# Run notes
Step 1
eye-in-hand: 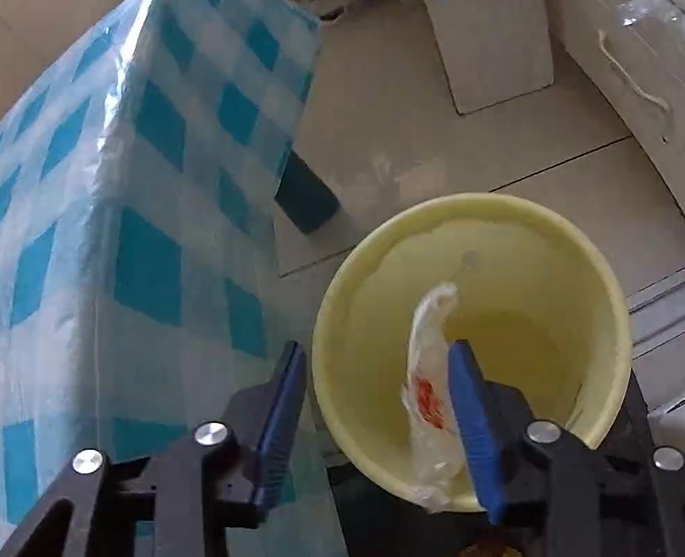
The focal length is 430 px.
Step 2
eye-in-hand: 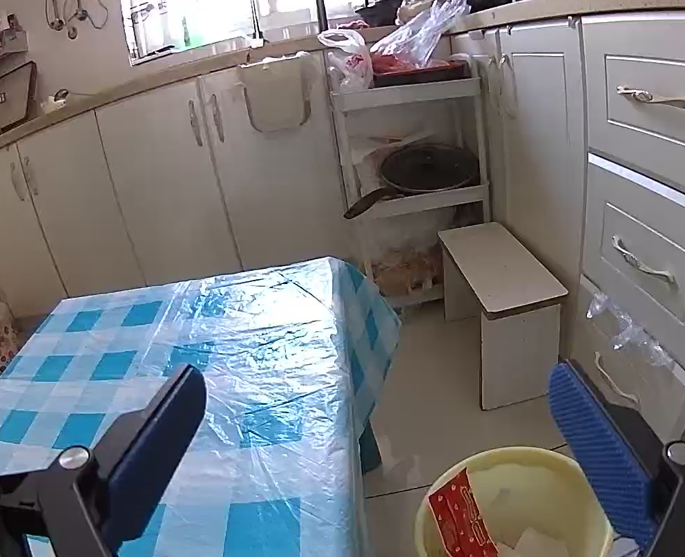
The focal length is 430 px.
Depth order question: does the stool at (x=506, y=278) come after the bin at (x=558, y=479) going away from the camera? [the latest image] Yep
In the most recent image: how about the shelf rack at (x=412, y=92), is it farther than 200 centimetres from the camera Nope
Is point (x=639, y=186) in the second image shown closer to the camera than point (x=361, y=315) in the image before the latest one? Nope
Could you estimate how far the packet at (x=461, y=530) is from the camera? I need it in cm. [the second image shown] 44.2
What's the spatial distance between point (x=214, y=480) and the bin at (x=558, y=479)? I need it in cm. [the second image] 38.7
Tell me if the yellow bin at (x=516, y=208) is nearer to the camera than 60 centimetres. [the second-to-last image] Yep
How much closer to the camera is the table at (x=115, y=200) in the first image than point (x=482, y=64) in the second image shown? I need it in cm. 68.9
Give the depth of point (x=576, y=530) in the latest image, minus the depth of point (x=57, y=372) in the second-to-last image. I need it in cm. 23.8
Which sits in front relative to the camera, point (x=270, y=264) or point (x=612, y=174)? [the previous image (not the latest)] point (x=270, y=264)
